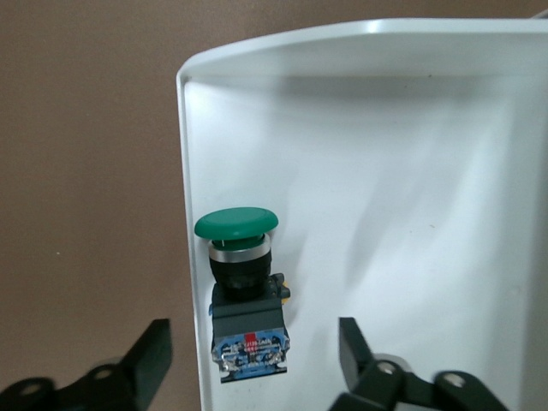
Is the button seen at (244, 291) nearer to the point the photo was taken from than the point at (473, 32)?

No

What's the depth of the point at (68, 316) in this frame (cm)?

Approx. 25.0 centimetres

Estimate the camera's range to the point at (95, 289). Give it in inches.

Approx. 9.9 inches

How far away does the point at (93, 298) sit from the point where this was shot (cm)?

Approx. 25.1 centimetres

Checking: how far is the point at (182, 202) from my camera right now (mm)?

Approx. 249 millimetres

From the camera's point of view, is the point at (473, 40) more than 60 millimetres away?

Yes

